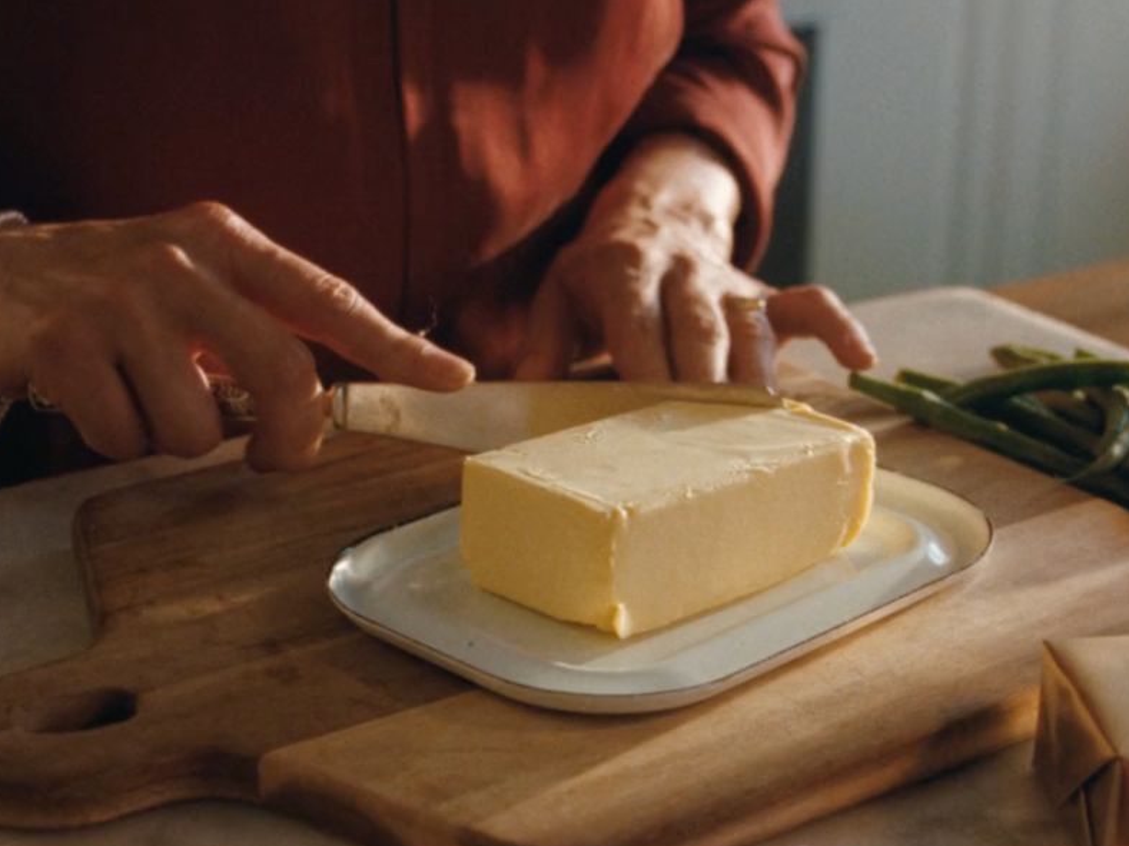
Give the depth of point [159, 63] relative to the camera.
95.5 centimetres
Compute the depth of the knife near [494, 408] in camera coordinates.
91.7 centimetres
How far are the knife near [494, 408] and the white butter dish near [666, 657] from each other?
14.5 centimetres
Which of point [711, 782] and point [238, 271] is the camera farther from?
point [238, 271]
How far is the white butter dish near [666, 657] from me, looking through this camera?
80.2 centimetres
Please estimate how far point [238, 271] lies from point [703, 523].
15.5 centimetres
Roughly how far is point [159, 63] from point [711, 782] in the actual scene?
34.2 centimetres
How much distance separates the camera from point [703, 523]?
81.7 centimetres
